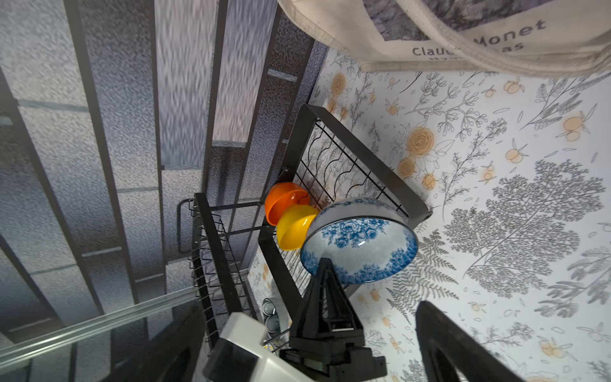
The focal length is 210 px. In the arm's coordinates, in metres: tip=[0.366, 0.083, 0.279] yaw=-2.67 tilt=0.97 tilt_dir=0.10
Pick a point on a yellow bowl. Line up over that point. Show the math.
Yellow bowl: at (300, 214)
Going straight down, the gripper lands at: (494, 217)
Error right in the picture ≈ -0.273 m
Error up in the picture ≈ -0.040 m
Picture right, in the arm's axes = (cos(yaw), sin(yaw)) = (cos(-2.67), sin(-2.67)) = (-0.891, -0.454)
Picture up, in the arm's axes = (-sin(yaw), cos(yaw)) = (0.454, -0.891)
Move = error right * picture right + error up * picture up = -0.273 * (-0.891, -0.454) + (-0.040) * (0.454, -0.891) = (0.225, 0.160) m
Goal = tip + move = (0.366, 0.083) + (0.225, 0.160) = (0.591, 0.243) m
Length of the move = sqrt(0.225^2 + 0.160^2) = 0.276 m
Lined up already (within 0.02 m)? 0.276 >= 0.02, so no
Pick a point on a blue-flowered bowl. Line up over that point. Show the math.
Blue-flowered bowl: at (368, 242)
Going straight down, the gripper lands at: (494, 217)
Error right in the picture ≈ -0.092 m
Error up in the picture ≈ -0.033 m
Picture right, in the arm's axes = (cos(yaw), sin(yaw)) = (cos(-2.67), sin(-2.67)) = (-0.891, -0.454)
Picture up, in the arm's axes = (-sin(yaw), cos(yaw)) = (0.454, -0.891)
Move = error right * picture right + error up * picture up = -0.092 * (-0.891, -0.454) + (-0.033) * (0.454, -0.891) = (0.067, 0.071) m
Goal = tip + move = (0.366, 0.083) + (0.067, 0.071) = (0.433, 0.154) m
Length of the move = sqrt(0.067^2 + 0.071^2) = 0.098 m
Lined up already (within 0.02 m)? 0.098 >= 0.02, so no
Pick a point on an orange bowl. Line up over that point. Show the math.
Orange bowl: at (285, 195)
Going straight down, the gripper lands at: (494, 217)
Error right in the picture ≈ -0.338 m
Error up in the picture ≈ -0.015 m (as if seen from straight overhead; perspective puts the point's pixel above the landing spot)
Picture right, in the arm's axes = (cos(yaw), sin(yaw)) = (cos(-2.67), sin(-2.67)) = (-0.891, -0.454)
Picture up, in the arm's axes = (-sin(yaw), cos(yaw)) = (0.454, -0.891)
Move = error right * picture right + error up * picture up = -0.338 * (-0.891, -0.454) + (-0.015) * (0.454, -0.891) = (0.294, 0.167) m
Goal = tip + move = (0.366, 0.083) + (0.294, 0.167) = (0.660, 0.250) m
Length of the move = sqrt(0.294^2 + 0.167^2) = 0.338 m
Lined up already (within 0.02 m)? 0.338 >= 0.02, so no
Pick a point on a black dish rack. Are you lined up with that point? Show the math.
Black dish rack: at (329, 163)
Going straight down, the gripper lands at: (494, 217)
Error right in the picture ≈ -0.252 m
Error up in the picture ≈ 0.052 m
Picture right, in the arm's axes = (cos(yaw), sin(yaw)) = (cos(-2.67), sin(-2.67)) = (-0.891, -0.454)
Picture up, in the arm's axes = (-sin(yaw), cos(yaw)) = (0.454, -0.891)
Move = error right * picture right + error up * picture up = -0.252 * (-0.891, -0.454) + 0.052 * (0.454, -0.891) = (0.248, 0.068) m
Goal = tip + move = (0.366, 0.083) + (0.248, 0.068) = (0.614, 0.151) m
Length of the move = sqrt(0.248^2 + 0.068^2) = 0.257 m
Lined up (within 0.02 m)? 0.257 >= 0.02, so no
